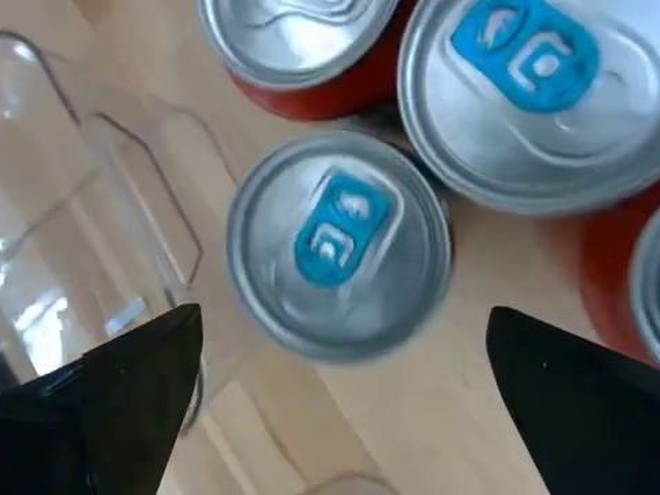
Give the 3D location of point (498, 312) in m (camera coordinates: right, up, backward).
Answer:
(0.038, -0.015, -0.105)

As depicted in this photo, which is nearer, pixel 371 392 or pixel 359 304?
pixel 359 304

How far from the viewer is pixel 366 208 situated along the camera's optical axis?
0.308ft

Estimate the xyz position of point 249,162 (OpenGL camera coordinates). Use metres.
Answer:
(-0.045, 0.047, -0.245)

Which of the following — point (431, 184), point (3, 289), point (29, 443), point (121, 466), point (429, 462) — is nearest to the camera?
point (29, 443)

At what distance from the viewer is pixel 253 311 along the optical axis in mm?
104

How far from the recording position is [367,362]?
9.9 centimetres

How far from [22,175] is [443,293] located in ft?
1.066

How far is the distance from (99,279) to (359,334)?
252 mm

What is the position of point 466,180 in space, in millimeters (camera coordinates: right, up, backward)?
(26, 13, -89)

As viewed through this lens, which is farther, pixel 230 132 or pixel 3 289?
pixel 3 289

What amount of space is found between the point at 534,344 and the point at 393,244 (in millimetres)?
33

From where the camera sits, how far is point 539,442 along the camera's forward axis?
8.9 cm

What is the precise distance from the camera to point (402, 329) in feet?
0.315

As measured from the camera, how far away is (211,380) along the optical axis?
0.896 feet

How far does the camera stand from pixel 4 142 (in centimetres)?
30.1

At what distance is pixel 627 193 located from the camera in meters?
0.082

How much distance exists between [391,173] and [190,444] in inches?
10.40

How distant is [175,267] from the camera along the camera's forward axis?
0.270 meters

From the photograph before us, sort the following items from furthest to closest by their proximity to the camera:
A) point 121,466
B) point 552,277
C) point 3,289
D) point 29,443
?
point 3,289 → point 552,277 → point 121,466 → point 29,443

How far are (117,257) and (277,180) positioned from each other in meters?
0.226

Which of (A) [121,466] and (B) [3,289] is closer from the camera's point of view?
(A) [121,466]

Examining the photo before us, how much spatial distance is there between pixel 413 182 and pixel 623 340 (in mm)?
57
